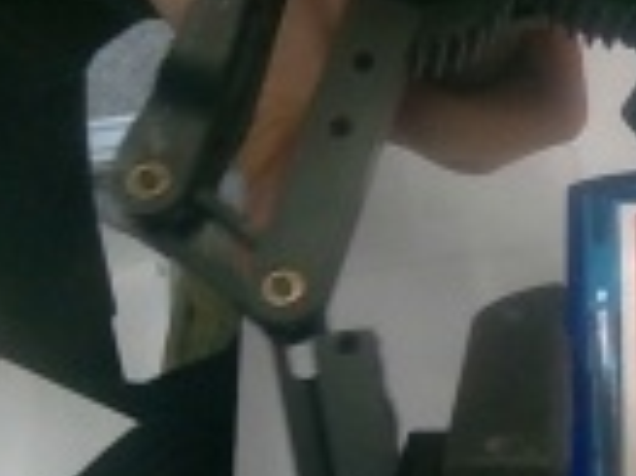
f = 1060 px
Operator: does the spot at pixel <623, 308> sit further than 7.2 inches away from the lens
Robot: no
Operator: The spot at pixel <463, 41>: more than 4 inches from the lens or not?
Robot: yes
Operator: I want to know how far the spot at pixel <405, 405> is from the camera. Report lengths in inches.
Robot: 11.4 inches
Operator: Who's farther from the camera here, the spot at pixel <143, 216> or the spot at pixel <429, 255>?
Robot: the spot at pixel <429, 255>
